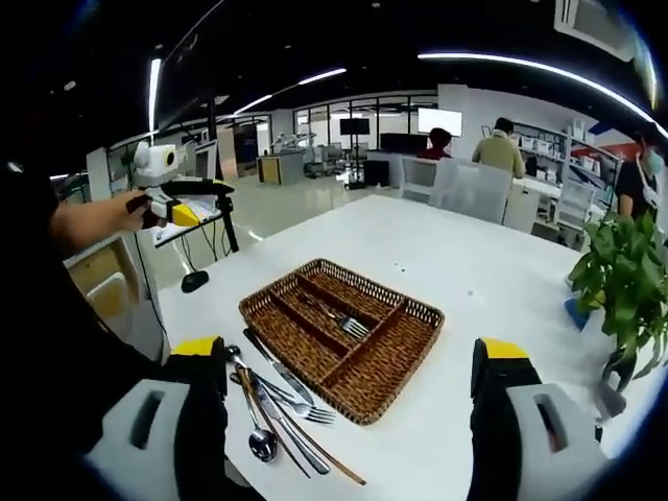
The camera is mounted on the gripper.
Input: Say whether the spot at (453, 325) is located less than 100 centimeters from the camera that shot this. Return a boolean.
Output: true
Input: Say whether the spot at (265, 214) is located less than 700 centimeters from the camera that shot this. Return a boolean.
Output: true
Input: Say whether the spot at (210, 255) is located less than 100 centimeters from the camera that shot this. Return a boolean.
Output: false
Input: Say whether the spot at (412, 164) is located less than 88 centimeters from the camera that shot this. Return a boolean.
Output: false
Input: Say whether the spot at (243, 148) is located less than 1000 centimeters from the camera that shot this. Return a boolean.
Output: true
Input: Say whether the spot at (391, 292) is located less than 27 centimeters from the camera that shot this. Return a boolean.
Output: false
